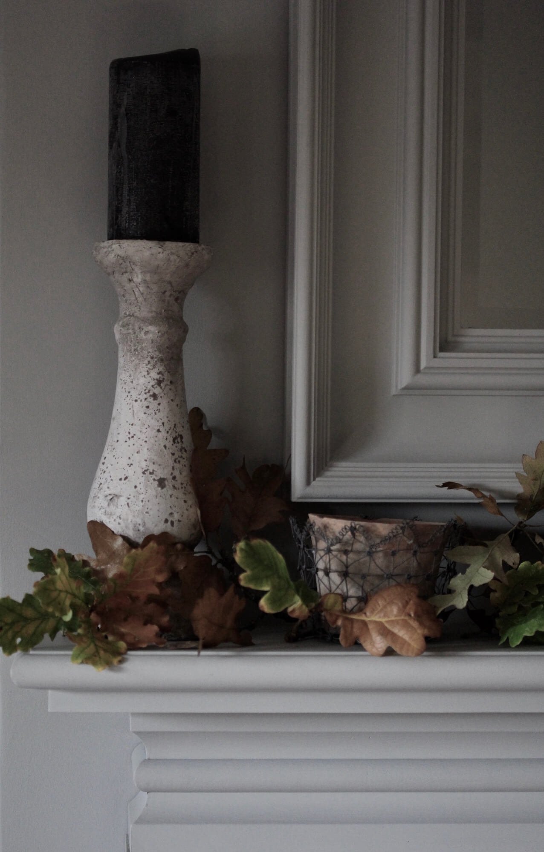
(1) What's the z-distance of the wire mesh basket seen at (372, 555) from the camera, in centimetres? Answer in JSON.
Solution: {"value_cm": 88.0}
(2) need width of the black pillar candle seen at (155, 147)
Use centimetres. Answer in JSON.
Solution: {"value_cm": 7.2}
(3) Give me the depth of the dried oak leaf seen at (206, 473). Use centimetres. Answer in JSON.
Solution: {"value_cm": 94.9}
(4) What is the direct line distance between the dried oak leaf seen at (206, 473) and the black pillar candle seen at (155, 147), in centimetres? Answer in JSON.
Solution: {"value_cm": 26.9}
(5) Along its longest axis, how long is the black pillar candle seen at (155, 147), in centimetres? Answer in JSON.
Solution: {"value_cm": 14.9}
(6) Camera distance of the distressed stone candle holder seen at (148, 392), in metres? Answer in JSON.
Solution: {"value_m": 0.933}
